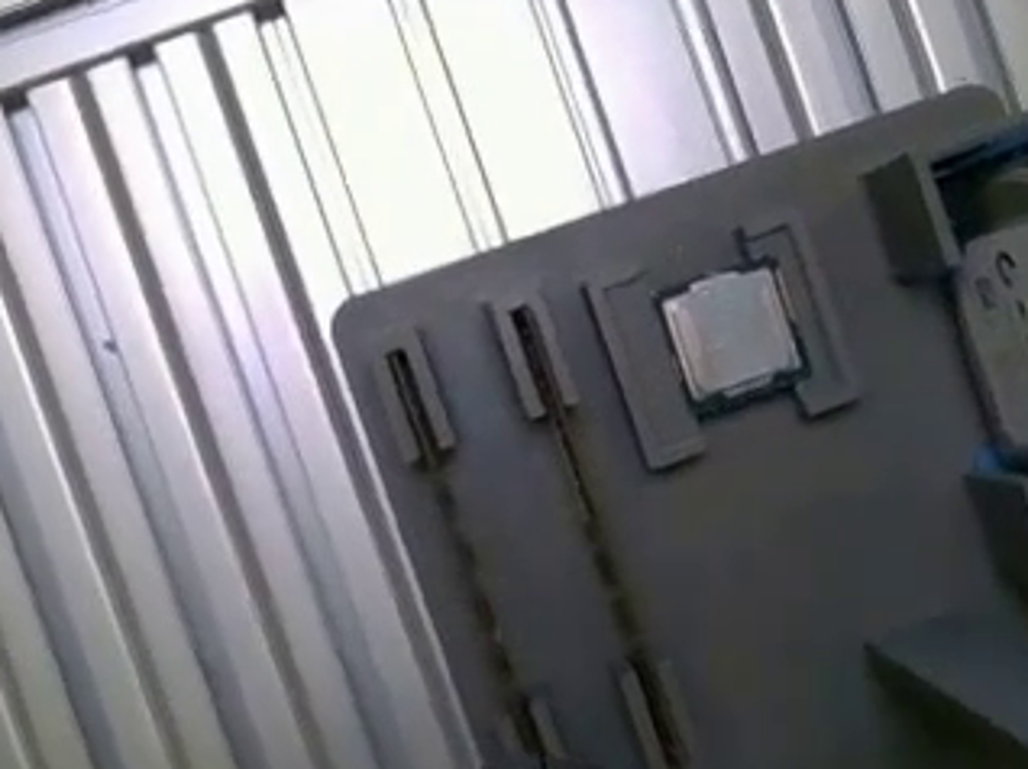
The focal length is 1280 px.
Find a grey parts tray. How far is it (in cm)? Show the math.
Position in the image: (667, 502)
Edges: (439, 631), (985, 438)
Span in pixels = sqrt((985 - 439)**2 + (631 - 438)**2) = 579 px
Real span ~ 16.8 cm
Distance from the camera = focal length * real span / span in pixels = 1280 * 16.8 / 579 = 37.1 cm
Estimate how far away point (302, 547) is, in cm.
37.6
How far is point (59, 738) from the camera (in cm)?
37.5
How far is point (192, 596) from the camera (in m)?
0.377
